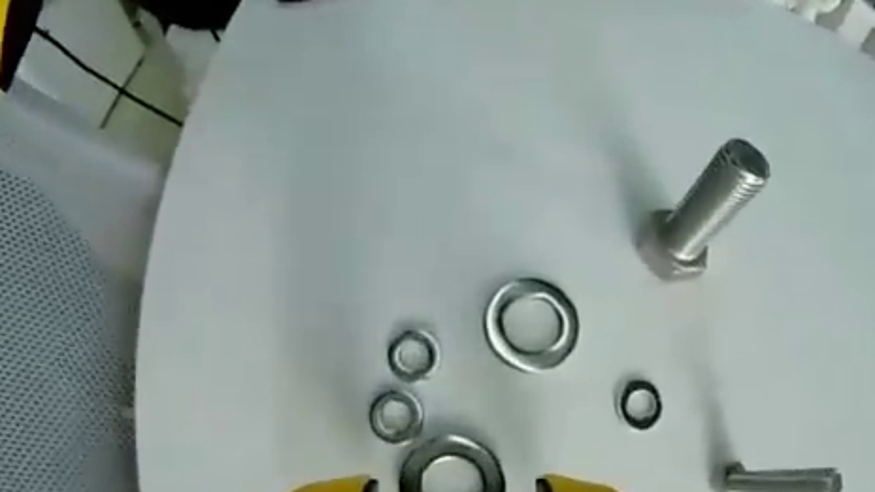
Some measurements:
<question>A cursor meant for the large bolt seen at 676,240 was placed on the small washer seen at 387,428 by mistake. Which direction, as seen in this photo, corrects it: left or right?
A. left
B. right</question>
<answer>B. right</answer>
<question>If a tape measure were stretched from the small washer seen at 387,428 to the large bolt seen at 676,240, which way would it unroll in the image, right or left?
A. left
B. right</question>
<answer>B. right</answer>
